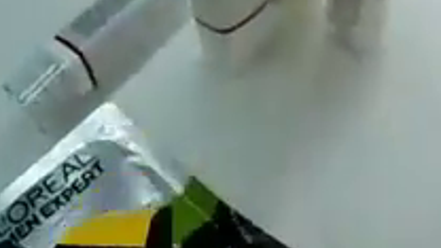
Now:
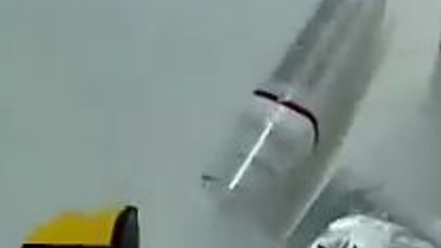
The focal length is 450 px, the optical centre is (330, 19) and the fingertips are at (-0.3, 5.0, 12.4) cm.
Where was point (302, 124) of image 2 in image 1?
[76, 61]
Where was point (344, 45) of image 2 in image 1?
[129, 11]
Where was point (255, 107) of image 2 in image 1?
[52, 48]
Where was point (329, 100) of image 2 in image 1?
[105, 49]
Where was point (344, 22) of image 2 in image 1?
out of view
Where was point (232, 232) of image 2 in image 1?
[22, 139]
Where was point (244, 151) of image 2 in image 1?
[36, 77]
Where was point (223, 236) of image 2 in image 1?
[17, 141]
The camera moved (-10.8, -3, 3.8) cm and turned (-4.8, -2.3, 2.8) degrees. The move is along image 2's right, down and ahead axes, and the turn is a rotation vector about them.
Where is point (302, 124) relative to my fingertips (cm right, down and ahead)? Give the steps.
Same point in image 1: (76, 61)
Lens distortion: too large to triangulate
Estimated depth ≈ 16.6 cm
Right of the camera = (x - centre x) * depth / focal length = (302 - 330) * 16.6 / 450 = -1.0 cm
Down from the camera = (y - centre y) * depth / focal length = (124 - 19) * 16.6 / 450 = 3.9 cm
From the fingertips = (right, down, depth) - fingertips = (-1.0, 3.9, 16.6) - (-0.3, 5.0, 12.4) = (-0.7, -1.1, 4.2) cm
Would the fingertips close on that exact spot? no
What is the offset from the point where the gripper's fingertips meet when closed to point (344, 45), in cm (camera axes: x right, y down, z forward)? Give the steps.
Same point in image 1: (129, 11)
Lens distortion: too large to triangulate
Estimated depth ≈ 19.1 cm
Right of the camera = (x - centre x) * depth / focal length = (344 - 330) * 19.1 / 450 = 0.6 cm
Down from the camera = (y - centre y) * depth / focal length = (45 - 19) * 19.1 / 450 = 1.1 cm
From the fingertips = (right, down, depth) - fingertips = (0.6, 1.1, 19.1) - (-0.3, 5.0, 12.4) = (0.9, -3.9, 6.7) cm
Would the fingertips close on that exact spot? no
